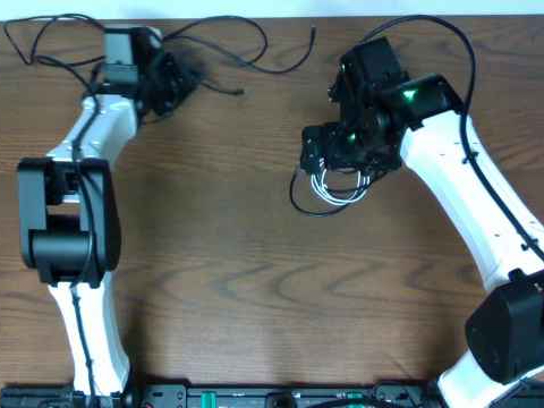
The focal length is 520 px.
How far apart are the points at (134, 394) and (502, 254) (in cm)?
51.3
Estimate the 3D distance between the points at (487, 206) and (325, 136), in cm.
27.8
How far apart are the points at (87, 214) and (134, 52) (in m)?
0.32
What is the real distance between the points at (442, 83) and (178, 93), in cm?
45.1
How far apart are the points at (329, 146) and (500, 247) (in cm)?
30.0
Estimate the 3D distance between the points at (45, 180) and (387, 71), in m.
0.41
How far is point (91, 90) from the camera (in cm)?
71.1
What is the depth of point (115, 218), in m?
0.58
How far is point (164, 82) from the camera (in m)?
0.84
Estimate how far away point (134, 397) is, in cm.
72.0
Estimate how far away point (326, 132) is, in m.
0.71
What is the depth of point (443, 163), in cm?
49.6
